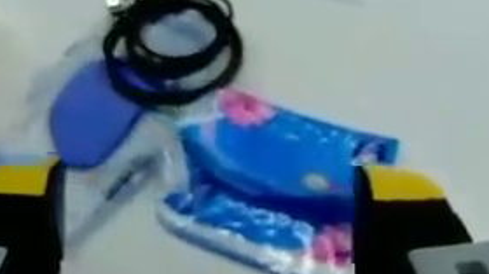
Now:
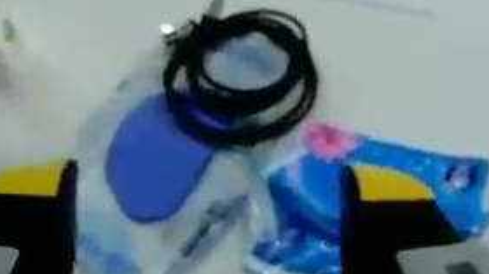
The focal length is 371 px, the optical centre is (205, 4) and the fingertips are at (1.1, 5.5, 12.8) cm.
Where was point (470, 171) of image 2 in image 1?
[378, 149]
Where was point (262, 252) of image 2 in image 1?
[174, 202]
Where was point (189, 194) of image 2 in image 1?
[117, 147]
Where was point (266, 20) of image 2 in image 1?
out of view
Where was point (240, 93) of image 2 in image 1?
[170, 60]
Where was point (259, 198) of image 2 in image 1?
[173, 152]
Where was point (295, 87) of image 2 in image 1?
[219, 57]
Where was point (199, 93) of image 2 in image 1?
[135, 59]
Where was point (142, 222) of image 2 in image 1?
[73, 169]
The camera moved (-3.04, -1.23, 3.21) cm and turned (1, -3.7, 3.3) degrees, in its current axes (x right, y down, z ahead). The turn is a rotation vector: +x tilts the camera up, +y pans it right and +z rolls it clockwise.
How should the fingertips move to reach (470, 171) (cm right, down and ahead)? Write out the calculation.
In image 1: (378, 149)
Lens distortion: too large to triangulate
Estimated depth ≈ 16.6 cm
Right of the camera ≈ 16.2 cm
Down from the camera ≈ 10.2 cm
From the fingertips = (right, down, depth) − fingertips = (16.2, 10.2, 16.6) − (1.1, 5.5, 12.8) = (15.1, 4.7, 3.8) cm
Between the fingers? no
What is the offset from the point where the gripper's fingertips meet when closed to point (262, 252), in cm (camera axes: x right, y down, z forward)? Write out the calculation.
In image 1: (174, 202)
Lens distortion: too large to triangulate
Estimated depth ≈ 17.0 cm
Right of the camera ≈ 3.2 cm
Down from the camera ≈ 13.7 cm
From the fingertips = (right, down, depth) − fingertips = (3.2, 13.7, 17.0) − (1.1, 5.5, 12.8) = (2.1, 8.2, 4.2) cm
Between the fingers? no
